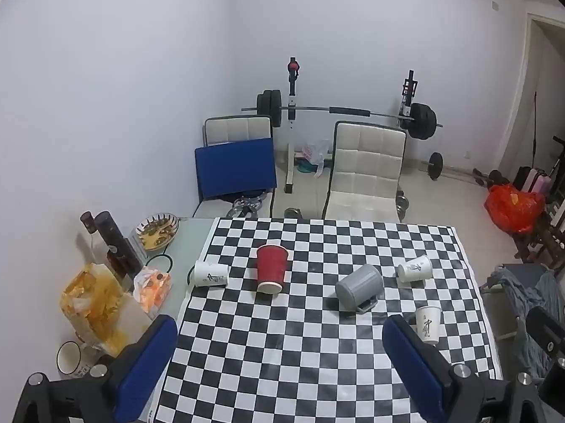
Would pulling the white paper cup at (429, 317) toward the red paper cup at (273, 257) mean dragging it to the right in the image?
no
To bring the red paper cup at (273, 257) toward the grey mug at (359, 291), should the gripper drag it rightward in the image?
yes
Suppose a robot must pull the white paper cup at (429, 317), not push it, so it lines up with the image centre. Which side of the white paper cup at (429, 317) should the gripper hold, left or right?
left
